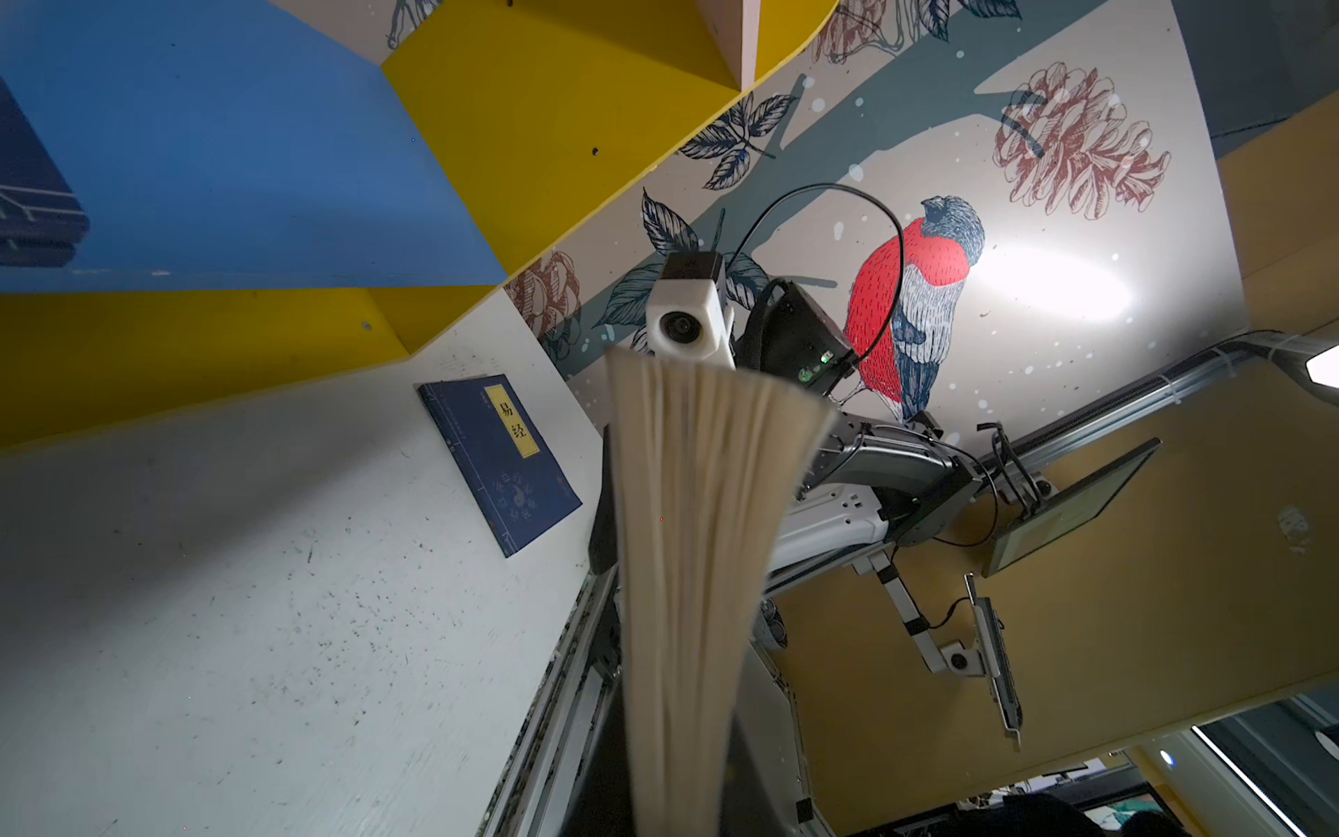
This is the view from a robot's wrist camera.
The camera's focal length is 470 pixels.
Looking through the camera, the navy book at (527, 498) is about 52.5cm away.
